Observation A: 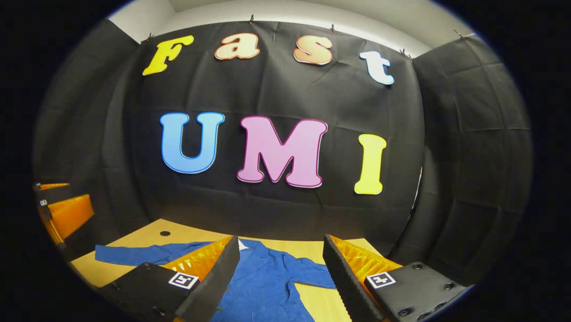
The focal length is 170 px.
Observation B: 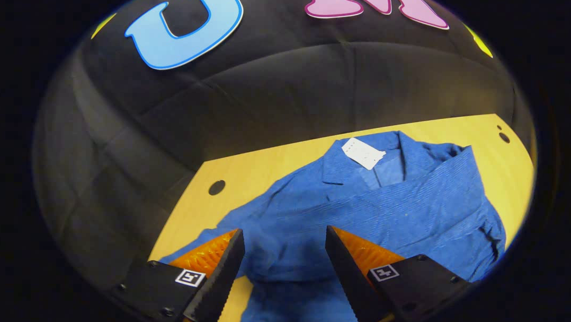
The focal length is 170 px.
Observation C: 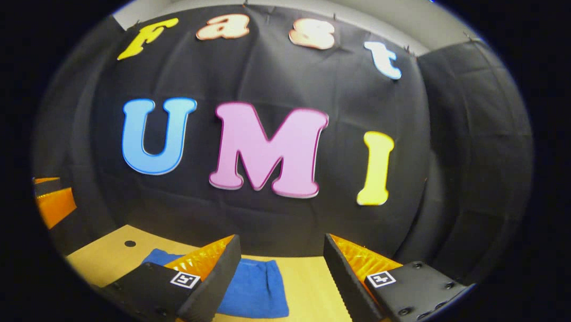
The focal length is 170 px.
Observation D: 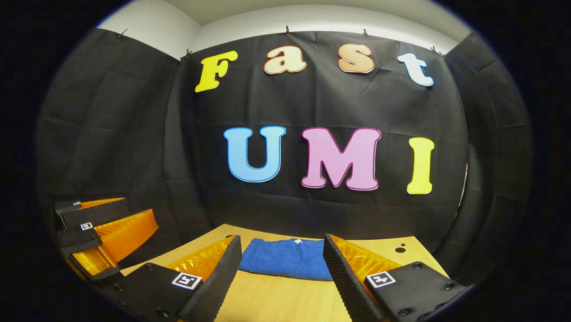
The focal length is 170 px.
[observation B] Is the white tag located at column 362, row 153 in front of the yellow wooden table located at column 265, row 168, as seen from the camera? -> Yes
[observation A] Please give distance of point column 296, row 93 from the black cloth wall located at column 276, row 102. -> About 10.3 cm
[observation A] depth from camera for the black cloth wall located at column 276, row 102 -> About 69.0 cm
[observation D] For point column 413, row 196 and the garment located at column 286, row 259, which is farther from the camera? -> Point column 413, row 196
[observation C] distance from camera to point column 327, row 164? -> About 54.4 cm
